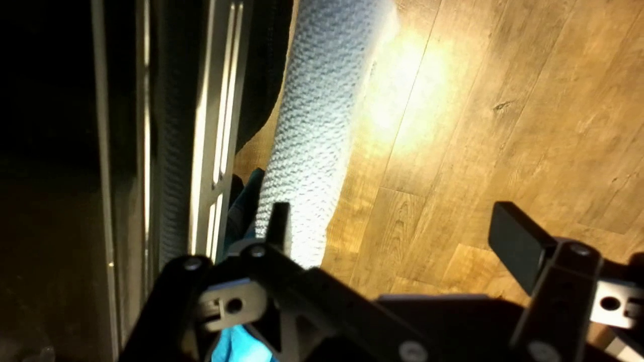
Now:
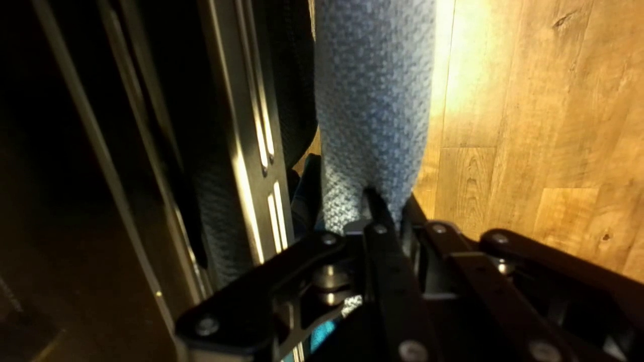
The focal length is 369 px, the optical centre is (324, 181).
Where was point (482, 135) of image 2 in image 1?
[417, 184]
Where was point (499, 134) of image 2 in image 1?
[431, 187]
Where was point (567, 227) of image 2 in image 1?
[470, 282]
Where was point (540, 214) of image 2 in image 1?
[450, 266]
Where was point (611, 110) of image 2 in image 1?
[524, 190]
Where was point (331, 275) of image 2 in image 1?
moved
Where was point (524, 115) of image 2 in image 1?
[455, 176]
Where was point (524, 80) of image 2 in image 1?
[461, 146]
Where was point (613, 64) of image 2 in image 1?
[533, 152]
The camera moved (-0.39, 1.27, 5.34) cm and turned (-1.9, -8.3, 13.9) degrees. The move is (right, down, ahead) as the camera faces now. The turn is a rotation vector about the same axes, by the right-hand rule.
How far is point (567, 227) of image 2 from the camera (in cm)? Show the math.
In image 1: (470, 282)
Lens distortion: small
Without the rotation = (470, 282) rotated by (1.9, 8.3, -13.9) degrees = (555, 229)
Shift in x = 555 - 567 = -12 px
Pixels from centre = 555 - 324 = 231 px
Depth = (focal length * move right - pixels from centre * move ahead) / shift = (369 * (-0.39) - 231 * 5.34) / (-12) = (-143.91 - 1233.54) / (-12) = -1377.45 / (-12) = 114.8 cm
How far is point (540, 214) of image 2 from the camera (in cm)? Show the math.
In image 1: (450, 266)
Lens distortion: small
Without the rotation = (450, 266) rotated by (1.9, 8.3, -13.9) degrees = (529, 217)
Shift in x = 529 - 540 = -11 px
Pixels from centre = 529 - 324 = 205 px
Depth = (focal length * move right - pixels from centre * move ahead) / shift = (369 * (-0.39) - 205 * 5.34) / (-11) = (-143.91 - 1094.7) / (-11) = -1238.61 / (-11) = 112.6 cm
